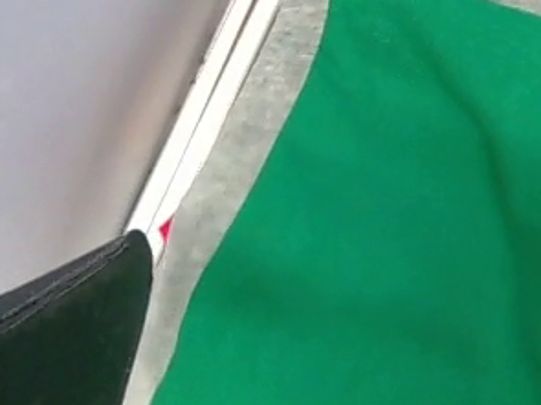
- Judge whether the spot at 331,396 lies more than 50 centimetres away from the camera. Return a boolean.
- False
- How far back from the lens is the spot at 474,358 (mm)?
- 218 millimetres.
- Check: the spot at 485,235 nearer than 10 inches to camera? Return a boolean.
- True
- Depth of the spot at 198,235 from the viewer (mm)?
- 267 millimetres.
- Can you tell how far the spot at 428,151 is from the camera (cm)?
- 22.4 centimetres.
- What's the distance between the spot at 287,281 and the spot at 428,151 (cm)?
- 6.1 centimetres.
